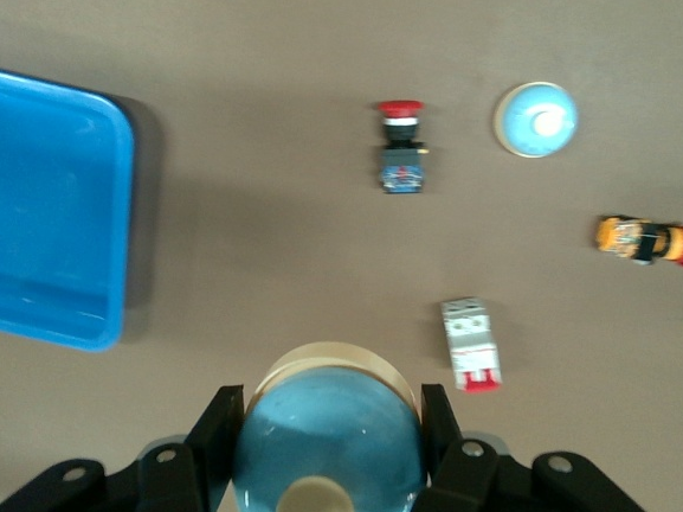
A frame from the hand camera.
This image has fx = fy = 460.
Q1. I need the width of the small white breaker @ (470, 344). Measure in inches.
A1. 1.6 inches

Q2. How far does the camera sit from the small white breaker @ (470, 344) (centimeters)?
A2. 41.1 centimeters

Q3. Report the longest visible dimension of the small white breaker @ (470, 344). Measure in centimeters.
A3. 8.6 centimeters

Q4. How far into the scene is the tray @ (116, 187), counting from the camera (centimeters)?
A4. 41.9 centimeters

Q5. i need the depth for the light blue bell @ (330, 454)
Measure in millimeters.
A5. 123 millimeters

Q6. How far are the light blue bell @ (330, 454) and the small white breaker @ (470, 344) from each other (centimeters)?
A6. 30.9 centimeters

